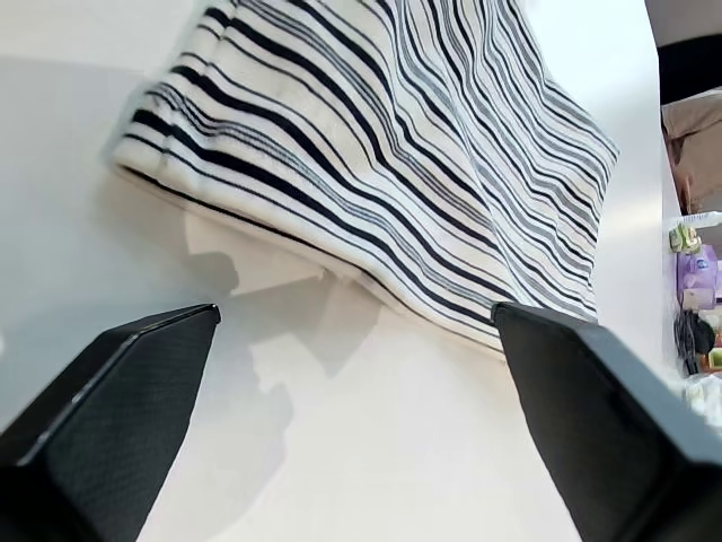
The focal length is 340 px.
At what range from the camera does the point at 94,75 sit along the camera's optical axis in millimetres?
90

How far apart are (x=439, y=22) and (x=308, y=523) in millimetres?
236

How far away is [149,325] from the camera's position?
7.0cm

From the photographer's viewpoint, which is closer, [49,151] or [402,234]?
[49,151]

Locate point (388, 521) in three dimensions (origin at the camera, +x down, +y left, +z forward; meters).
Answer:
(0.094, -0.012, 0.140)

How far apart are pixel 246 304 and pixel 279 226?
1.08 inches

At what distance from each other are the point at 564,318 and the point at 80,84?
13.2cm

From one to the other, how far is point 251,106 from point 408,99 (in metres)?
0.079

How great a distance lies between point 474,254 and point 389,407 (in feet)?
0.277

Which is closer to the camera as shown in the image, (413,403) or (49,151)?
(49,151)

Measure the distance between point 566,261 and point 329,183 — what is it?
22.6 cm

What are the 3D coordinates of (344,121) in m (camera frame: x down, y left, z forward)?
(-0.058, 0.005, 0.117)

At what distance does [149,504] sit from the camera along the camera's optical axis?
7.0 centimetres

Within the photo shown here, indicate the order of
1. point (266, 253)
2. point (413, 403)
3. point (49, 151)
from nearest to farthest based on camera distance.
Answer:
point (49, 151), point (266, 253), point (413, 403)

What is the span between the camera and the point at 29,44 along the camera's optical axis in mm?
83

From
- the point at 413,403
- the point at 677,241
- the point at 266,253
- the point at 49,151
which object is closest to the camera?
the point at 49,151

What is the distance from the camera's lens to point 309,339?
0.410 ft

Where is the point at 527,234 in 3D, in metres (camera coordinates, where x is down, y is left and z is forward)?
(-0.039, -0.114, 0.232)

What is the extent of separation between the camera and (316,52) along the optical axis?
0.360 feet

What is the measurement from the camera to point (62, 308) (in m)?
0.084

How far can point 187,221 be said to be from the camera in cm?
10.0

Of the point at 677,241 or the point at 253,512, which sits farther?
the point at 677,241

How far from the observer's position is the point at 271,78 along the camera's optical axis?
105 mm
